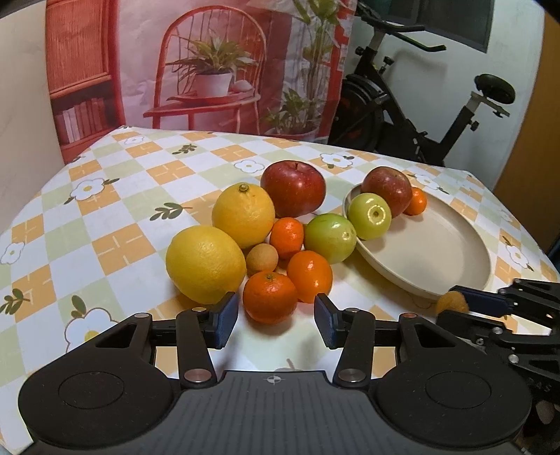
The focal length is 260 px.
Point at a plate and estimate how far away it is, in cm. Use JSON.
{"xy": [432, 251], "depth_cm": 26.5}
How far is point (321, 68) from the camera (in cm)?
100.8
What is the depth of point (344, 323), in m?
0.106
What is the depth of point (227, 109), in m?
0.854
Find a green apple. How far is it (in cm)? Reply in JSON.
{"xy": [368, 214], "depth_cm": 24.1}
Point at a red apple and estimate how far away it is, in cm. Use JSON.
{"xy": [296, 188], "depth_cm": 24.7}
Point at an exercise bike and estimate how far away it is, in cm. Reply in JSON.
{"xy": [360, 127], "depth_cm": 126.6}
